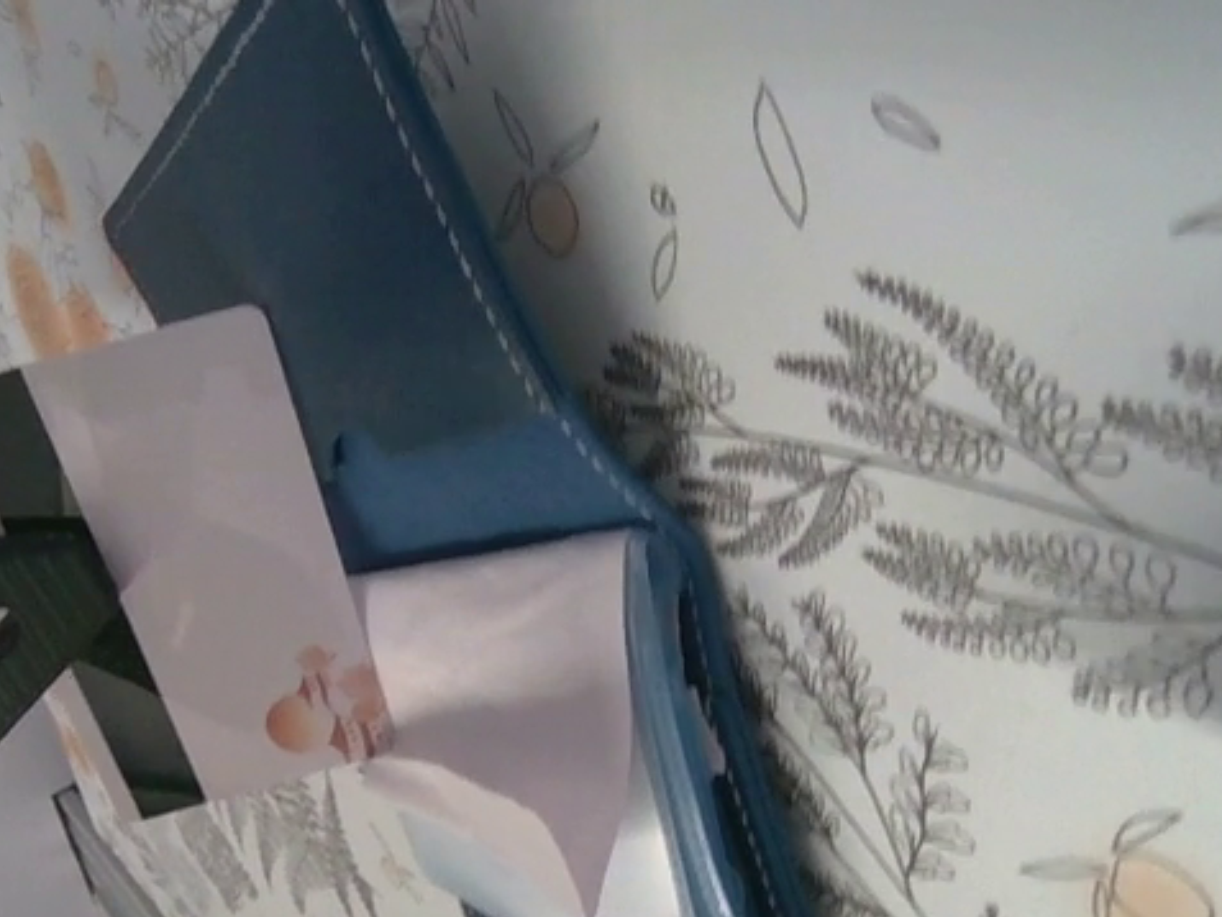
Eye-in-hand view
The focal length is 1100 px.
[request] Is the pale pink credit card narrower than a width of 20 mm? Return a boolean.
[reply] False
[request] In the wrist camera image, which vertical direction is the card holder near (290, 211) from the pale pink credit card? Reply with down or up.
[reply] Up
